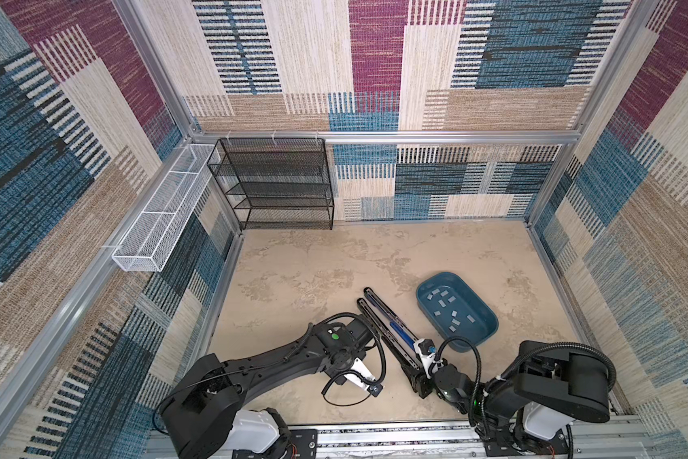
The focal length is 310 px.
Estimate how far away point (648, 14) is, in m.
0.722
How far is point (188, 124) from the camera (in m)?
0.915
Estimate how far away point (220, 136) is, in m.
0.939
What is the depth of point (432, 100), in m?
0.898
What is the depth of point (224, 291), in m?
1.057
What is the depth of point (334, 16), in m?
0.725
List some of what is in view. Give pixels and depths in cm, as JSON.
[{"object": "teal plastic tray", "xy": [453, 306], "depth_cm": 99.3}, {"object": "black wire mesh shelf", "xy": [270, 183], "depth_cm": 112.3}, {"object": "white wire mesh basket", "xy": [143, 247], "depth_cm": 71.2}, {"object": "aluminium mounting rail", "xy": [377, 453], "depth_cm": 74.2}]
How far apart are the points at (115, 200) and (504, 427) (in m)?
1.062
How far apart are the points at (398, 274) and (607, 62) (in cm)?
83.6
